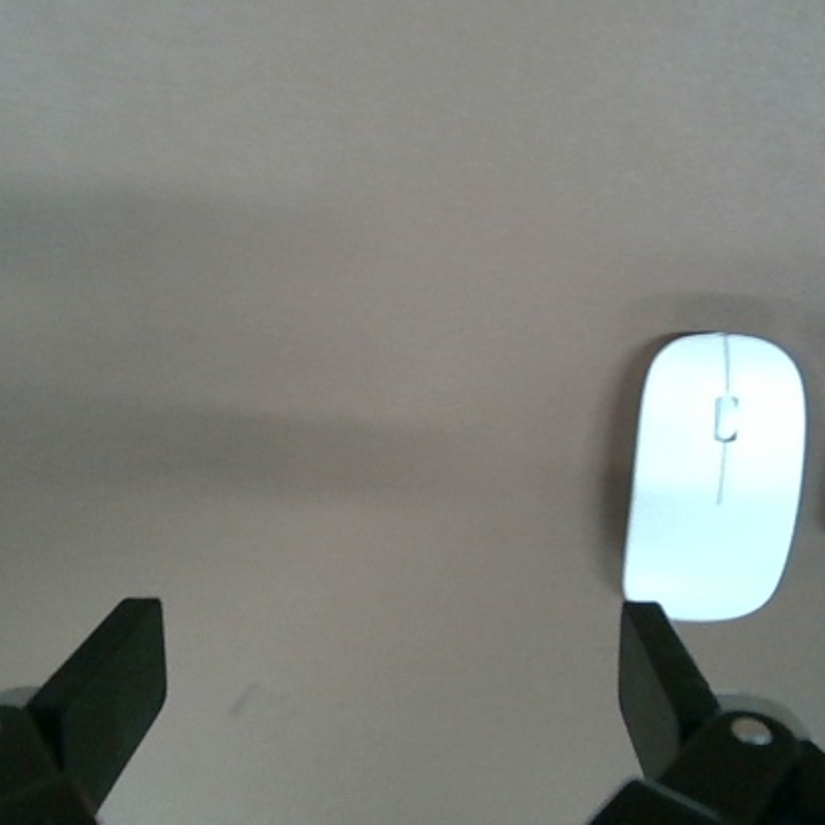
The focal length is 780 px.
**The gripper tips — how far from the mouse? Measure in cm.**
14.2 cm.

